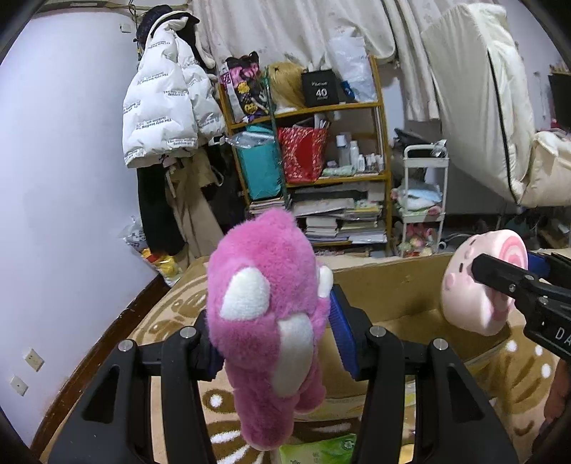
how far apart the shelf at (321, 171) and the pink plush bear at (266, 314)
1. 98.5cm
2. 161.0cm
1
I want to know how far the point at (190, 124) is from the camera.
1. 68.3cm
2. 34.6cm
1
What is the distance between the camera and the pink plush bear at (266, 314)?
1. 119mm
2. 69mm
2
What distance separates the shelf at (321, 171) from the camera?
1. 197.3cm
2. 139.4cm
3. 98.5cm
3
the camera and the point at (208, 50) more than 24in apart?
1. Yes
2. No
1
